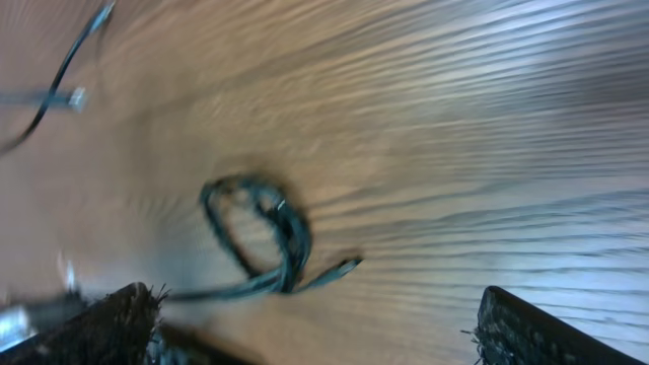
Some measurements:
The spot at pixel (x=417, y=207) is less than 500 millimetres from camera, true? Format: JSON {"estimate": true}
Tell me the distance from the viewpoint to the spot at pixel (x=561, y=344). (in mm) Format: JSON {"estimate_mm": 65}
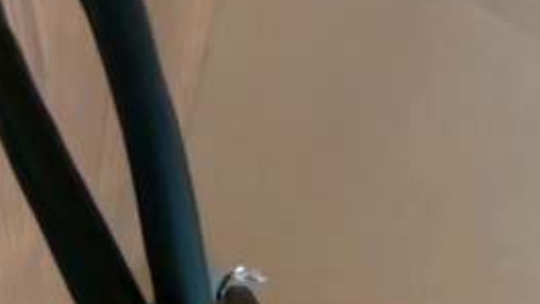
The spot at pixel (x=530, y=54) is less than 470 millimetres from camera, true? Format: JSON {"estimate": false}
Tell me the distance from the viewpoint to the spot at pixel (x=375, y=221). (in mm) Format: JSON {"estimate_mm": 825}
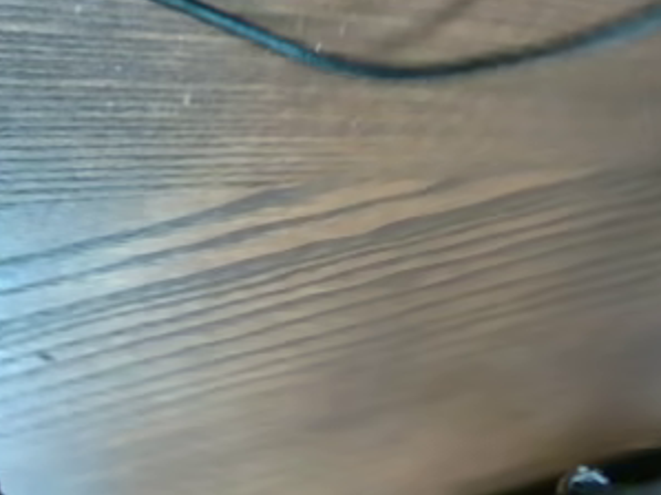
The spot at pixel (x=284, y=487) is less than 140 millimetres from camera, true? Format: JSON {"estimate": false}
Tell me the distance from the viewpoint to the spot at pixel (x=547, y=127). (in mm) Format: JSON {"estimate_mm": 281}
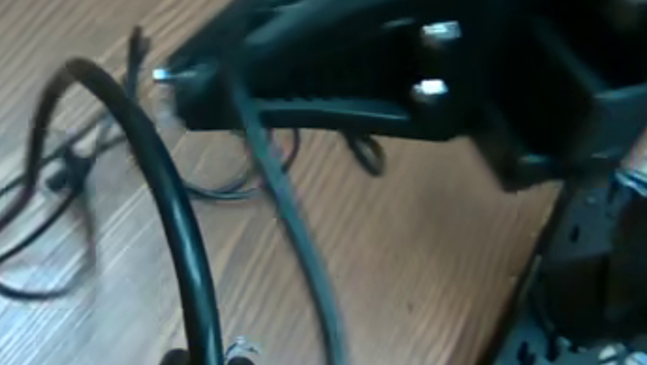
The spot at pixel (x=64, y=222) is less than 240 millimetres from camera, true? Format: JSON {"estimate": false}
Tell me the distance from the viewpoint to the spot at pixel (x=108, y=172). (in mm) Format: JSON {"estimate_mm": 424}
